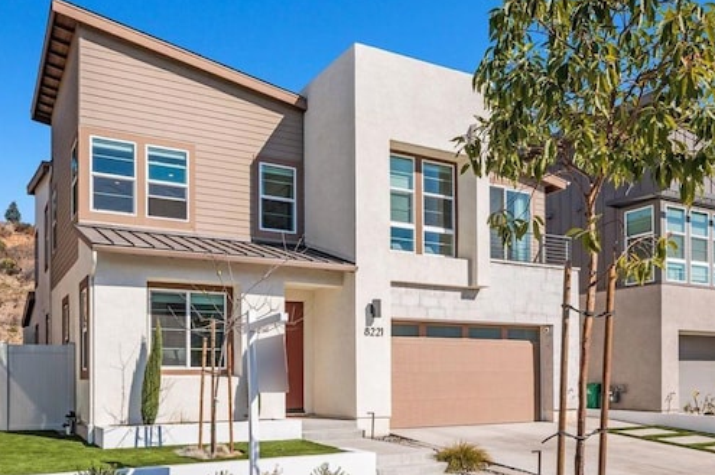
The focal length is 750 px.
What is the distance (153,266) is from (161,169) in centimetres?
239

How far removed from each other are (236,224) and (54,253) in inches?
226

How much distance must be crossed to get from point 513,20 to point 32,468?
8.59 m

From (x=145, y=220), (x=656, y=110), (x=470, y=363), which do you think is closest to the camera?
(x=656, y=110)

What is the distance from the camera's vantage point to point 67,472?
9752 mm

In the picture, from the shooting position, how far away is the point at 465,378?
683 inches

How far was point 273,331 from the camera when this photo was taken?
49.1 ft

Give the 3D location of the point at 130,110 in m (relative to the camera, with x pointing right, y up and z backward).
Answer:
(-4.57, 2.56, -14.96)

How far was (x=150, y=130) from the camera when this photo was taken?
49.5ft

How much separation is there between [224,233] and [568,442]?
839 cm

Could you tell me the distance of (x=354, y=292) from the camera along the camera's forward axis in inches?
601

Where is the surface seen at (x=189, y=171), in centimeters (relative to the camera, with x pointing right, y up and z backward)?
(-348, 138, -1542)

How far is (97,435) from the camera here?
496 inches

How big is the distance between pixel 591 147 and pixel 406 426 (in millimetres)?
11343

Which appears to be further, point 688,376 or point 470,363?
point 688,376

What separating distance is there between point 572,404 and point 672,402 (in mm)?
3764

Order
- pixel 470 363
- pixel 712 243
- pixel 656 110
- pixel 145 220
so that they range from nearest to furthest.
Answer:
1. pixel 656 110
2. pixel 145 220
3. pixel 470 363
4. pixel 712 243

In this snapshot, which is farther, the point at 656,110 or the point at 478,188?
the point at 478,188

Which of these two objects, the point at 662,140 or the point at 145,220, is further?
the point at 145,220

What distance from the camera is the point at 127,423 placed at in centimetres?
1315

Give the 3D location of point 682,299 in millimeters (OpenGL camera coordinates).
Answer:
(9031, -1731, -20912)

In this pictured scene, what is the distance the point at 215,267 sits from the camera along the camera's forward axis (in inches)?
559

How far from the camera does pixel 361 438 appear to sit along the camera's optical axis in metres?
14.6
